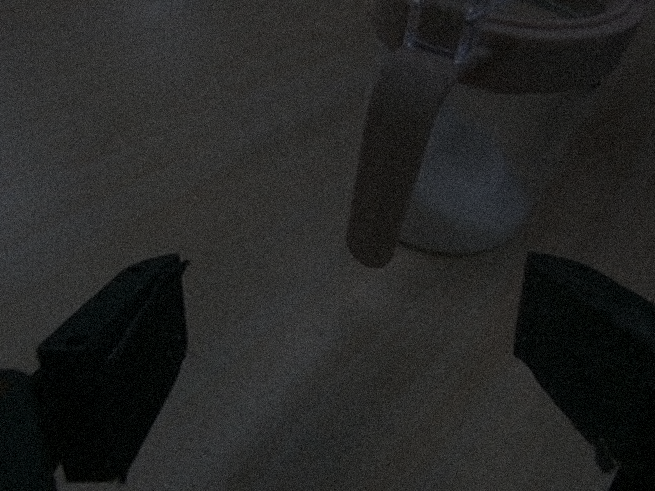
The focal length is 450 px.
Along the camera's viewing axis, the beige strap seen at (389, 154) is 119 mm out.
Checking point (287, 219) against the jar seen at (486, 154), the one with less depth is the jar seen at (486, 154).
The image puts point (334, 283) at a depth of 174 mm.
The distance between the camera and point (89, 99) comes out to 245 mm.
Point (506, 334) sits 162 mm from the camera.
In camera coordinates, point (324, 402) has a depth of 144 mm.
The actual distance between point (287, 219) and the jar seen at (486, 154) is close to 86 mm.
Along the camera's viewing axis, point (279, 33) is 307 mm out.
